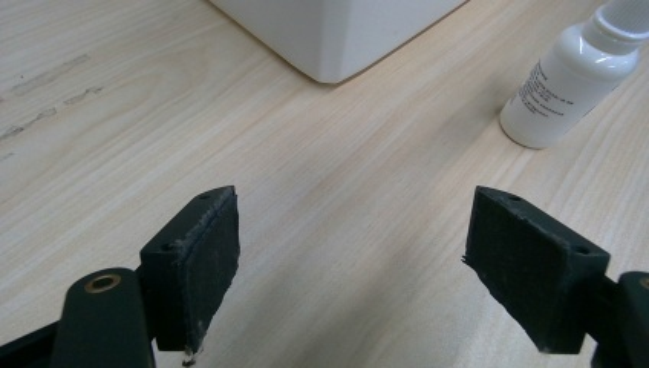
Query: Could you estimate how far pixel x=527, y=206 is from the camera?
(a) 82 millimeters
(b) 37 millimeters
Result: (a) 82 millimeters
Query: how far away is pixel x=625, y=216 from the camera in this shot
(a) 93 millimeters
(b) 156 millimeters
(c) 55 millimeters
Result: (b) 156 millimeters
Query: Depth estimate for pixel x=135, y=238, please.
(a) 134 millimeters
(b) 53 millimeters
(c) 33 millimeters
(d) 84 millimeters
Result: (a) 134 millimeters
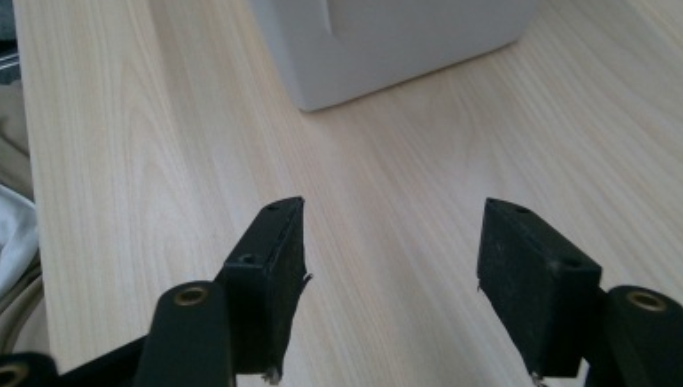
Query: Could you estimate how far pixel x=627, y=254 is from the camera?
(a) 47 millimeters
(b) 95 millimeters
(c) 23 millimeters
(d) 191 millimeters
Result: (d) 191 millimeters
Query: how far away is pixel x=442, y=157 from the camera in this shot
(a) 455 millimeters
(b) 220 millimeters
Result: (b) 220 millimeters
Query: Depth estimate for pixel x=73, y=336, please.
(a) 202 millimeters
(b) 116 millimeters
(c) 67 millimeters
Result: (a) 202 millimeters
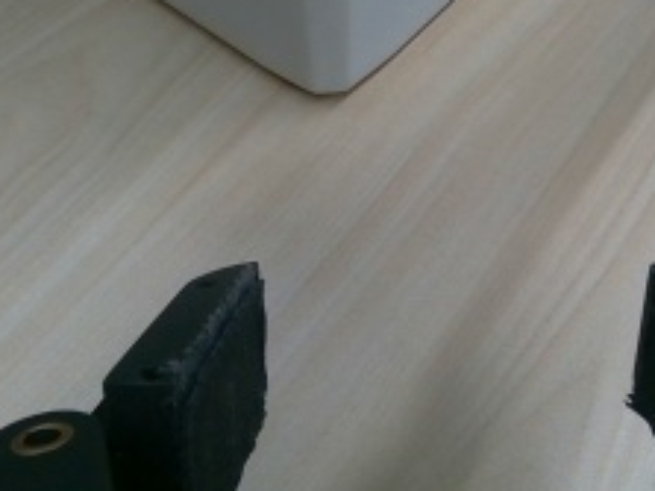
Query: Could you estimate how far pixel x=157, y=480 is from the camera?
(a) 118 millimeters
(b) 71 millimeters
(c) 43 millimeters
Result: (b) 71 millimeters
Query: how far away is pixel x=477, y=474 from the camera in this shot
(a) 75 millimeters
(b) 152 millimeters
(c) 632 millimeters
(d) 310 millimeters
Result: (b) 152 millimeters
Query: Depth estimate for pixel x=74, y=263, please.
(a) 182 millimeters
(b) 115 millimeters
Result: (a) 182 millimeters
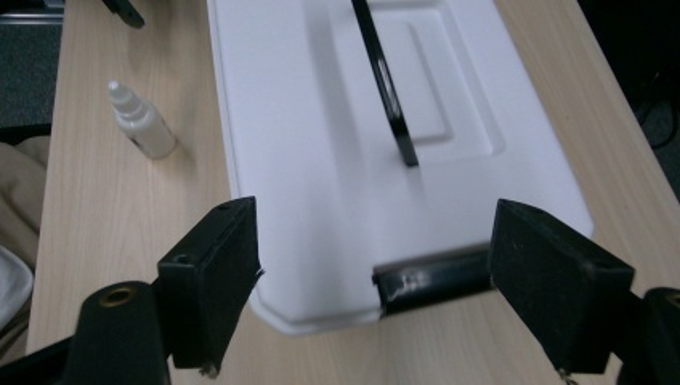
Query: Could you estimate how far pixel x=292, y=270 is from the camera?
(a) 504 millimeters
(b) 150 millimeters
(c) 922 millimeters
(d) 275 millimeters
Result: (b) 150 millimeters
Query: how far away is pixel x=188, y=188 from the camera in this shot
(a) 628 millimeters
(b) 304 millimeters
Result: (b) 304 millimeters
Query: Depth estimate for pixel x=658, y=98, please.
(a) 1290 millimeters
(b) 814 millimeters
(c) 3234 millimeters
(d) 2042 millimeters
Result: (a) 1290 millimeters
